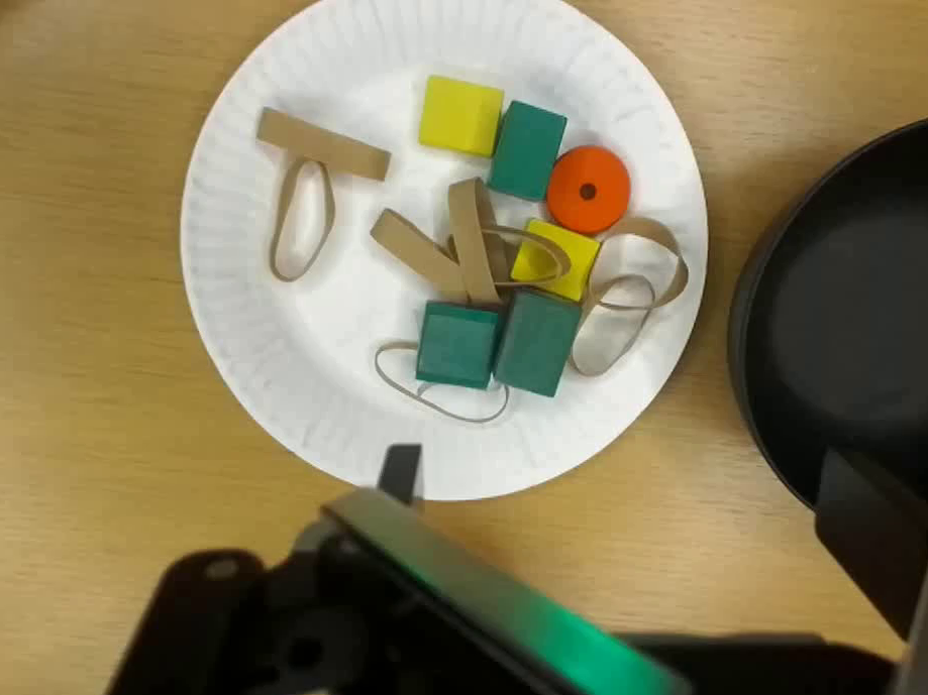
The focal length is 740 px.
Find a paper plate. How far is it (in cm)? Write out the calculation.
Pixel: (340, 69)
Edges: (182, 250), (706, 250)
Span in the image = 706 − 182 = 524 px
Actual span ≈ 22.9 cm
Distance = focal length × actual span ÷ span in the image = 740 × 22.9 ÷ 524 = 32.3 cm
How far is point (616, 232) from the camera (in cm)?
33.1
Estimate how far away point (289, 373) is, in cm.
33.8
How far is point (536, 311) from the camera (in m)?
0.308
